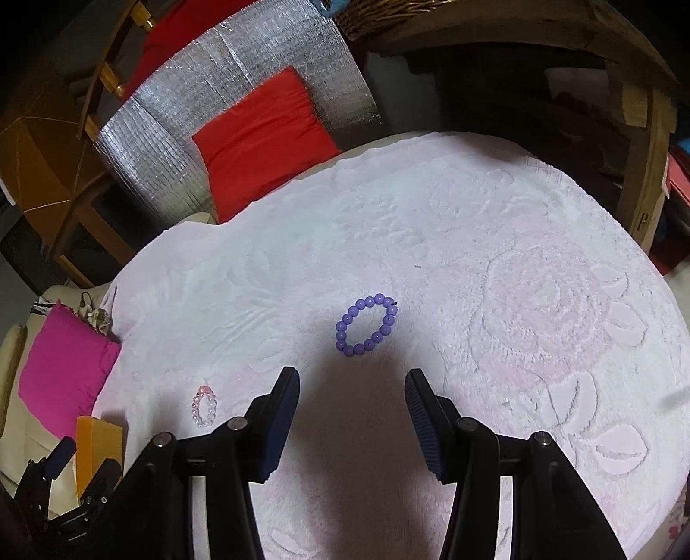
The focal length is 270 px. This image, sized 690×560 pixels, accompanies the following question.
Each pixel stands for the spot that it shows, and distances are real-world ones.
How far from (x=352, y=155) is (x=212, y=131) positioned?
52.8cm

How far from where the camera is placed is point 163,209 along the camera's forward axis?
0.873 m

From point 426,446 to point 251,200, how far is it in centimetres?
73.2

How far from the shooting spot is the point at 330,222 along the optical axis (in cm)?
35.1

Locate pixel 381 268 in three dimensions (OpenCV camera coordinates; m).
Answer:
(0.032, -0.035, 0.262)

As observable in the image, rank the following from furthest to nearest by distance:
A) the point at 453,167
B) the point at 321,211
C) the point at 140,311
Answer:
the point at 140,311, the point at 321,211, the point at 453,167

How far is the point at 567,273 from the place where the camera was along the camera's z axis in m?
0.173

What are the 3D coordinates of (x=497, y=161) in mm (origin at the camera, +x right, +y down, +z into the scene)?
(210, -203, 296)

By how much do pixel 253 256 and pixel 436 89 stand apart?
86.4 cm

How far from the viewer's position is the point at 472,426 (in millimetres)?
73

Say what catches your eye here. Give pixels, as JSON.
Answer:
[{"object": "purple bead bracelet", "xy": [366, 325]}]

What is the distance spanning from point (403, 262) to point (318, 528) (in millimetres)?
245

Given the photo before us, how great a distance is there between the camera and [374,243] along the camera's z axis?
0.945 feet

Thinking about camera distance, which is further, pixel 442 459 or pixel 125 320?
pixel 125 320

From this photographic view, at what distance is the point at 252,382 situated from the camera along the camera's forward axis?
0.242 m

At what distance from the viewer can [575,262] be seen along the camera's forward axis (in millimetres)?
173

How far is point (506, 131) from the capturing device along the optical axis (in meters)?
0.525

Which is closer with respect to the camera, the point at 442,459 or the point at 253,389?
the point at 442,459
